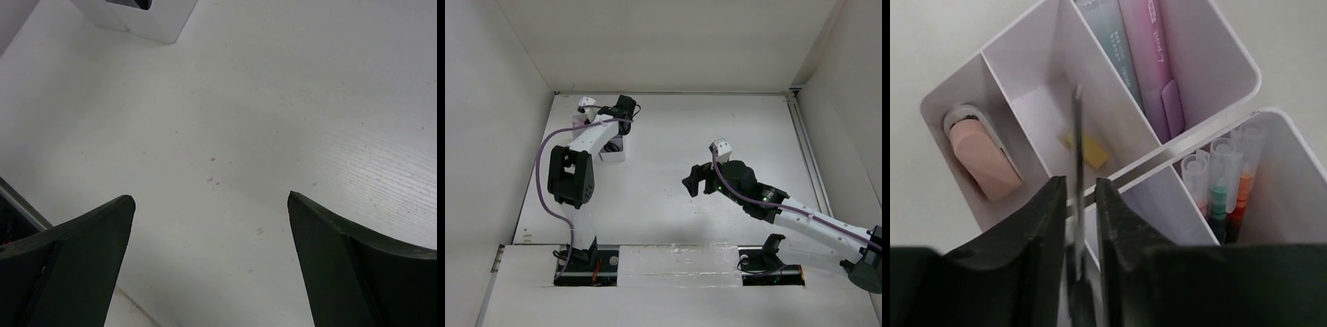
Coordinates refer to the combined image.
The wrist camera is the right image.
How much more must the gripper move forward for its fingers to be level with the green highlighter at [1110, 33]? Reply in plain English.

To be level with the green highlighter at [1110, 33], the gripper must still advance 8.6 cm.

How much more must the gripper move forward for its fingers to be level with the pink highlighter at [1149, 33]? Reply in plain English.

To be level with the pink highlighter at [1149, 33], the gripper must still advance 8.8 cm.

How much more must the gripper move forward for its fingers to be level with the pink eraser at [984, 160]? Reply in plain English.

To be level with the pink eraser at [984, 160], the gripper must still advance 4.7 cm.

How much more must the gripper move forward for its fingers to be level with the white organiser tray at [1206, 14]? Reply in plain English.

To be level with the white organiser tray at [1206, 14], the gripper must still advance 6.8 cm.

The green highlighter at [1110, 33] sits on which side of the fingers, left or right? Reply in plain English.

In this image, the green highlighter at [1110, 33] sits on the gripper's right.

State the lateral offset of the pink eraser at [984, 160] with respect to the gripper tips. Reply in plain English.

The arm's lateral step to align the jaws with the pink eraser at [984, 160] is 5.9 cm left.

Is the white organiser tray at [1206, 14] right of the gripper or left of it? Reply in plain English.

To line up with the white organiser tray at [1206, 14], the gripper must shift right.

